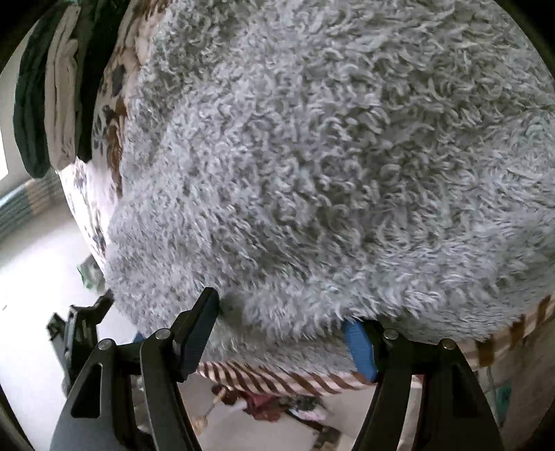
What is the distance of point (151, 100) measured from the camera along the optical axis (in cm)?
11.4

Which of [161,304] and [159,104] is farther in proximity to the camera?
[161,304]

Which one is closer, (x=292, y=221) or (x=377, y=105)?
(x=377, y=105)

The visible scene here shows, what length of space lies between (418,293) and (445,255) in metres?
0.019

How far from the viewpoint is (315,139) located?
7.6 cm

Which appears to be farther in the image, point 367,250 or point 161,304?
point 161,304

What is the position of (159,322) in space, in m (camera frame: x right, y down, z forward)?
(-0.104, 0.073, 0.167)

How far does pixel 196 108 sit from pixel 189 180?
42 mm

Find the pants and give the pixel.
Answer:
(94, 75)

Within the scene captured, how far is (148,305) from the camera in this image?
17.2 centimetres

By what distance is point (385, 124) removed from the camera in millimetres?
63

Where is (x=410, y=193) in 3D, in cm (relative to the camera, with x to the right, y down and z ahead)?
(4.9, -1.7, 7.0)

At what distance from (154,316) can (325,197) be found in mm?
179

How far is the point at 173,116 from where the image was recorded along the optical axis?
0.368 feet

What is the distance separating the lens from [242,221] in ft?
0.332

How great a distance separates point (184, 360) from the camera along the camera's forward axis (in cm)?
6.8

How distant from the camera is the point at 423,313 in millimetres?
75
